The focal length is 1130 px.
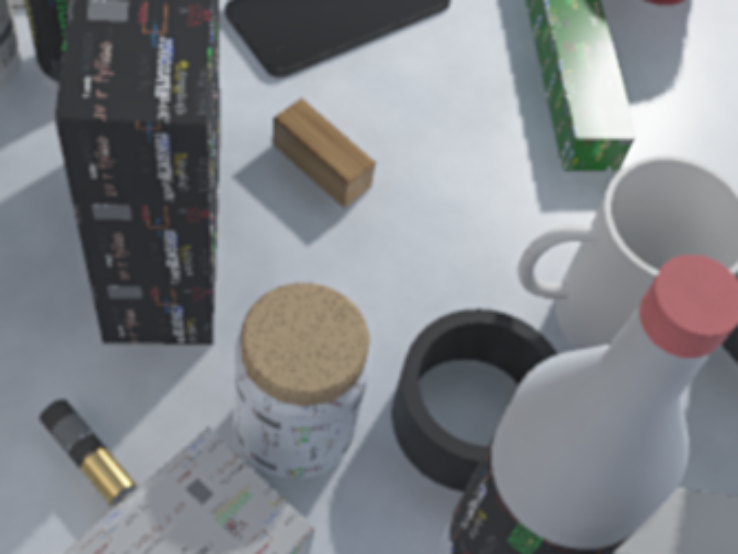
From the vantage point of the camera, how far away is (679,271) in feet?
1.201

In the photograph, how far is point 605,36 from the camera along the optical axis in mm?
782

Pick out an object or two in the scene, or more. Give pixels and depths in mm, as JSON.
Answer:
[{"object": "jar", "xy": [299, 379], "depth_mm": 542}, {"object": "bottle", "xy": [585, 453], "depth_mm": 425}]

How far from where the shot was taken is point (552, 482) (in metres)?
0.439

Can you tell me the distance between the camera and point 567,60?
766mm

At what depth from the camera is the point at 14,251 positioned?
687mm

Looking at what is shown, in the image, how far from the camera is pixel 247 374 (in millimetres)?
559

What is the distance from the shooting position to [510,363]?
26.35 inches

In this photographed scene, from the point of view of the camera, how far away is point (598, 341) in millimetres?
671
